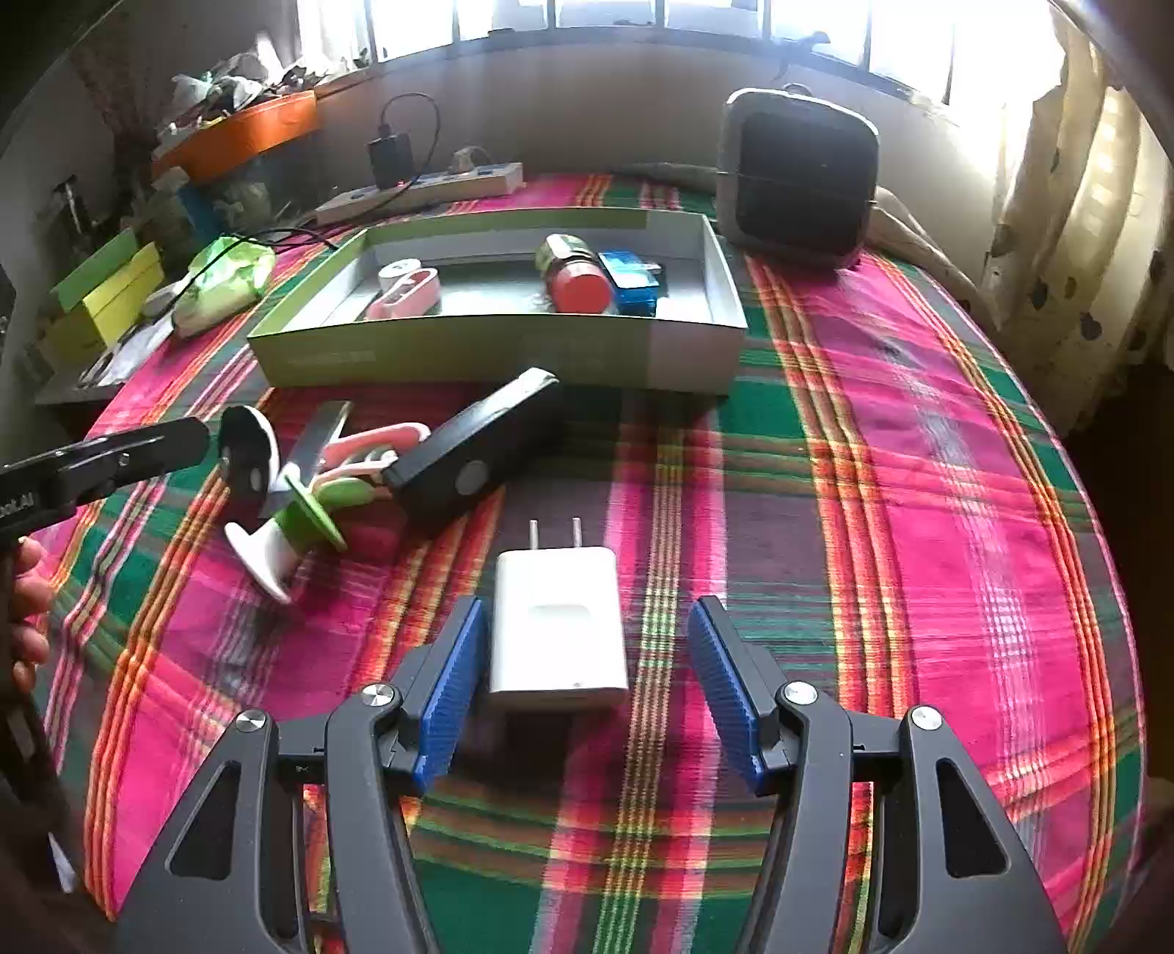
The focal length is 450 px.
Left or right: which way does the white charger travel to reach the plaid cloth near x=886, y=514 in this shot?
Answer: right
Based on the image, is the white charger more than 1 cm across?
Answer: yes
